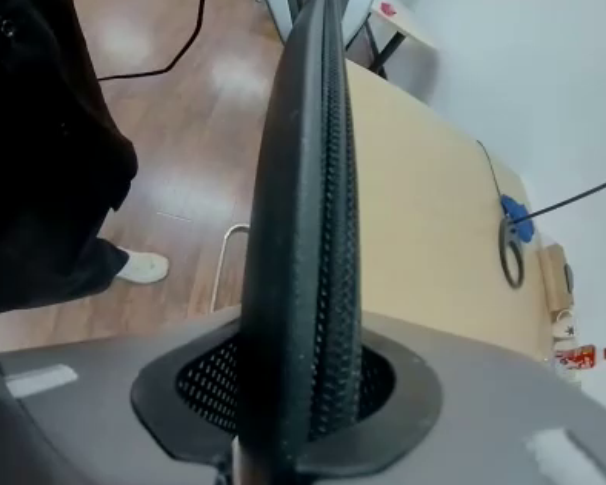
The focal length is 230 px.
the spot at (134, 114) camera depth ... 90 cm
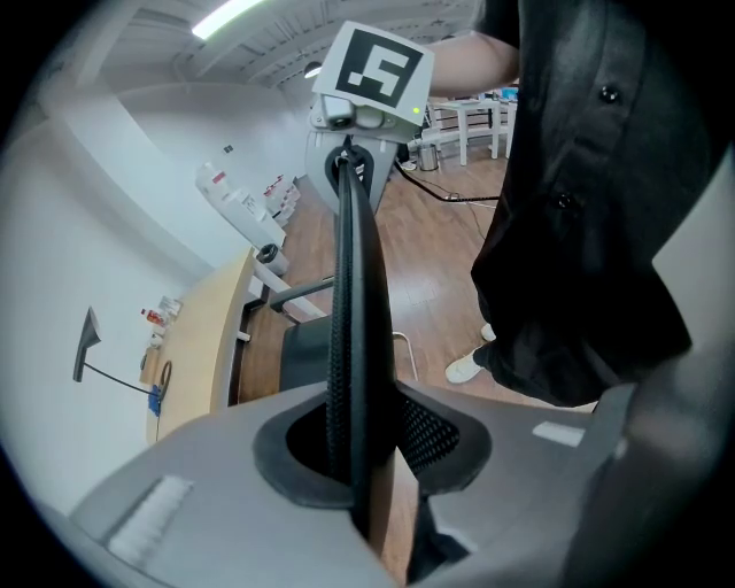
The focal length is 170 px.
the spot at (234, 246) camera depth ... 142 cm
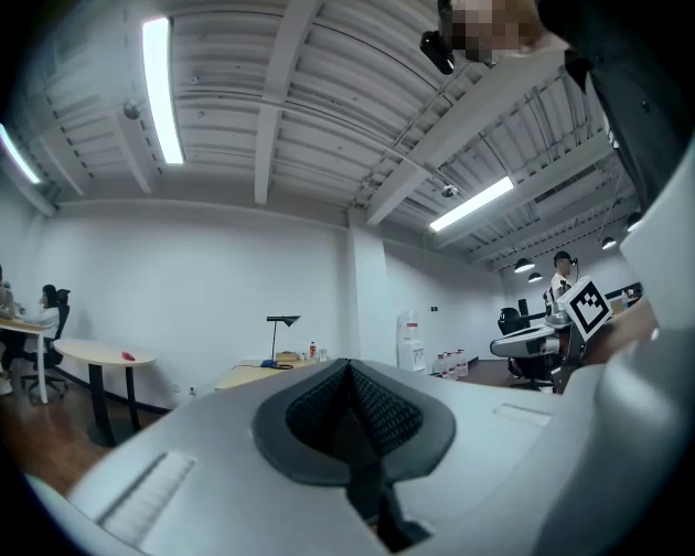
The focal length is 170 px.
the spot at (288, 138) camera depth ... 146 cm
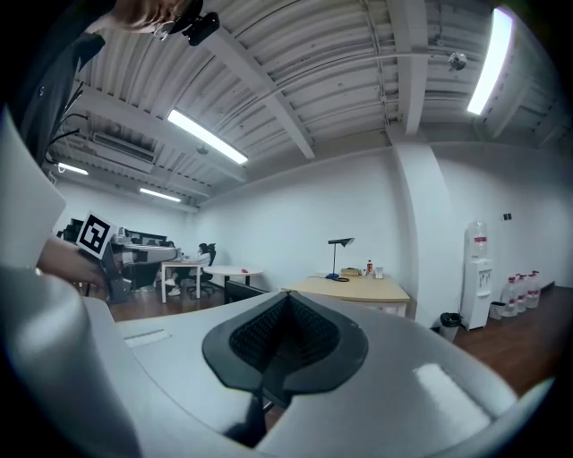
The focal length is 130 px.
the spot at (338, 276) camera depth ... 156 cm
